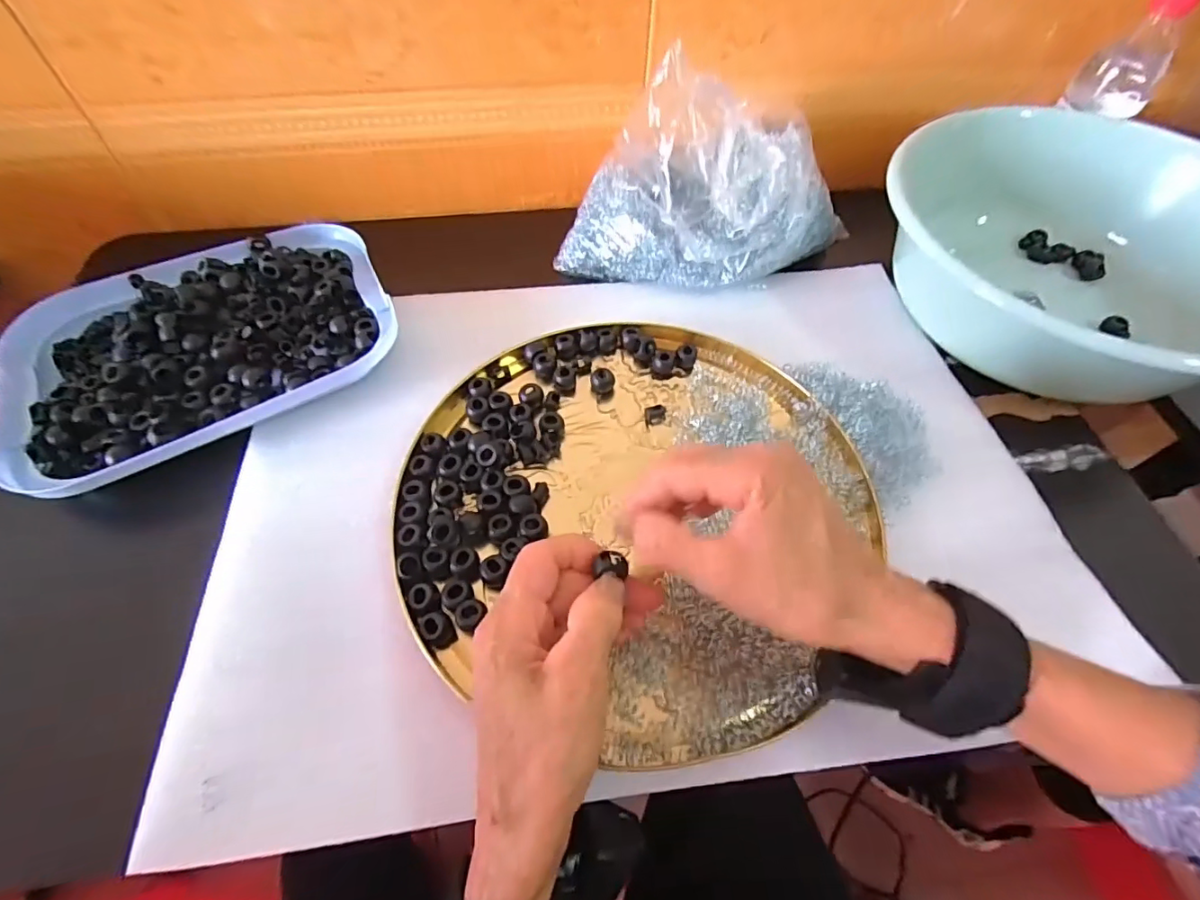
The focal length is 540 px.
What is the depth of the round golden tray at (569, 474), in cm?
34.4
